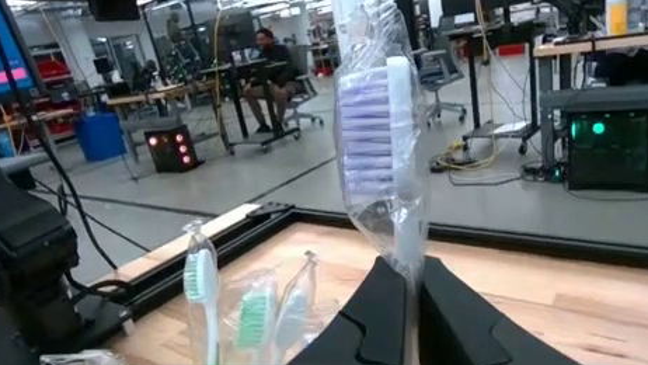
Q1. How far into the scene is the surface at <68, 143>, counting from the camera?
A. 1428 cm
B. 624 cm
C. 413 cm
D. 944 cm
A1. B

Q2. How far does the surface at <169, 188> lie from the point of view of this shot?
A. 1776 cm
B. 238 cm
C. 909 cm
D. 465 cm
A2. D

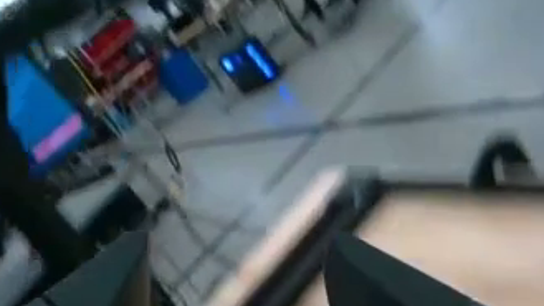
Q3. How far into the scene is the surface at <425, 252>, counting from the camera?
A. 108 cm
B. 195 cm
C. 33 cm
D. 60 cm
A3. D

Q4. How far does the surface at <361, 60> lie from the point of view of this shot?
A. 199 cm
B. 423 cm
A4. B

